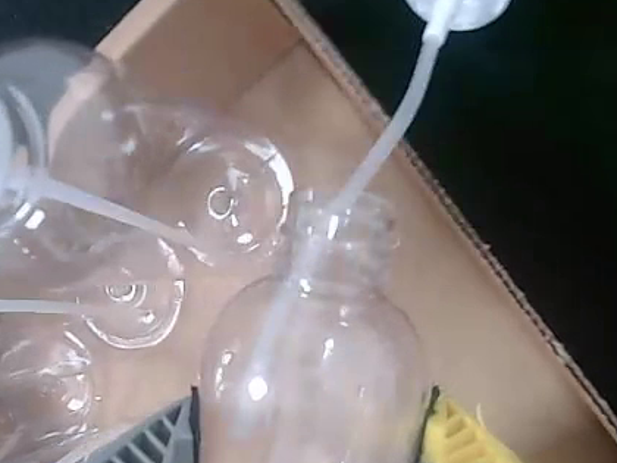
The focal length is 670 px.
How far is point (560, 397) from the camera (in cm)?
18.5
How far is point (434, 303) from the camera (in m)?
0.19
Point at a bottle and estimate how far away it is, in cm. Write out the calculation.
Pixel: (313, 409)
Edges: (201, 431), (410, 452)
Span in the image = sqrt((410 - 201)**2 + (452 - 431)**2) = 210 px
Real span ~ 3.9 cm
Distance from the camera = focal length * real span / span in the image = 670 * 3.9 / 210 = 12.4 cm
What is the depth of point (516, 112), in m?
0.17
